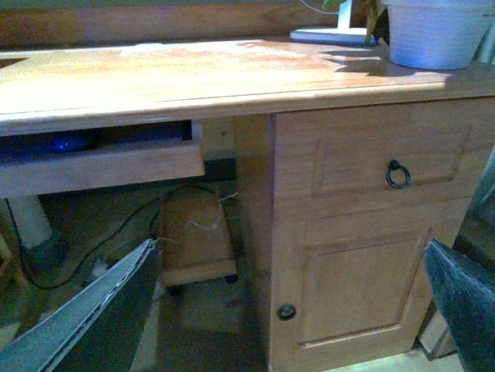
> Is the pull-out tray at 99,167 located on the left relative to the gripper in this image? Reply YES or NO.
YES
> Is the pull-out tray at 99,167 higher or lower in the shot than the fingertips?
higher
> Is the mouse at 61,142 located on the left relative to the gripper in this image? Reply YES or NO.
YES
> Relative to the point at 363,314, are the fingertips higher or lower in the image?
higher
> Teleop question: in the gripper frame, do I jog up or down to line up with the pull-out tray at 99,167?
down
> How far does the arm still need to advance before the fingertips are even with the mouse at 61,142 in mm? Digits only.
281
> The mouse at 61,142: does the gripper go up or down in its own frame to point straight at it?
down
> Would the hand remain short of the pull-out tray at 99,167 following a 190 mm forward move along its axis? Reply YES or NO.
YES
